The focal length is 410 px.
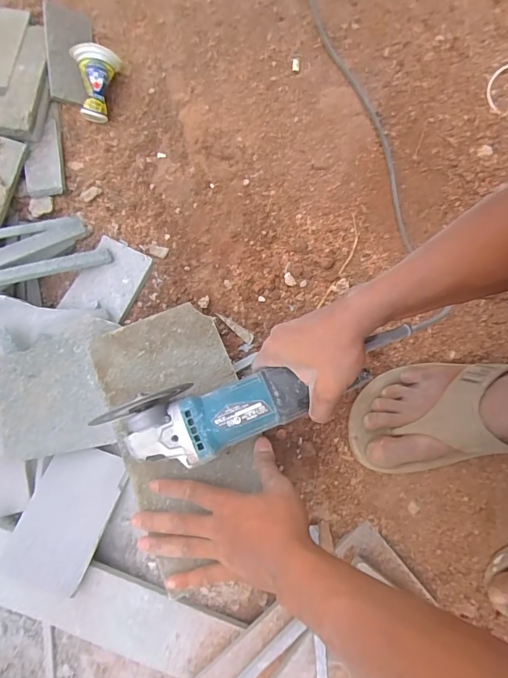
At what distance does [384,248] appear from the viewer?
551mm

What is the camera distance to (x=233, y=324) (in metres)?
0.552

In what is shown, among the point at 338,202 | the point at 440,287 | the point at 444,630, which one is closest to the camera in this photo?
the point at 444,630

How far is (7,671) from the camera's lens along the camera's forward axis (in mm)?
505

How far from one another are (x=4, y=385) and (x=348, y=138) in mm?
544

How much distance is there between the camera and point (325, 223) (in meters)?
0.556

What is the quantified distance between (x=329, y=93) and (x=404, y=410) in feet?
1.435

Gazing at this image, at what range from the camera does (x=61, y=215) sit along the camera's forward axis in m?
0.598

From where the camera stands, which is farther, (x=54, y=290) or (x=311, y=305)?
(x=54, y=290)

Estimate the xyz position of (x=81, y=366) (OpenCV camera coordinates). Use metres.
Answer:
(-0.217, 0.034, 0.517)

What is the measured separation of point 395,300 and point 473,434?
0.603 feet

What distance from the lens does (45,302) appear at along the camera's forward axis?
1.958 feet

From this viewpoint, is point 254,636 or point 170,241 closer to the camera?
point 254,636

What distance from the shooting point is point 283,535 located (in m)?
0.360

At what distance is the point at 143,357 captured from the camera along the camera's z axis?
489 mm

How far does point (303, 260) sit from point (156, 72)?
1.239 ft

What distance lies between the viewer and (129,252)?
56.7 centimetres

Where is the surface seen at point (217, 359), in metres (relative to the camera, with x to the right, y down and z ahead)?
(-0.043, 0.024, 0.487)

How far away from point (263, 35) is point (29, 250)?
0.456 m

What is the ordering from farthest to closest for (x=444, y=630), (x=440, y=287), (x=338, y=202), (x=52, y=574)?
(x=338, y=202) > (x=52, y=574) > (x=440, y=287) > (x=444, y=630)

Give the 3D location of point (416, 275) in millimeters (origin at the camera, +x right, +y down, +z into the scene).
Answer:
(138, -54, 339)

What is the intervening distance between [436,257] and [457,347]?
8.36 inches

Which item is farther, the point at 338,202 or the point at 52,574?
the point at 338,202
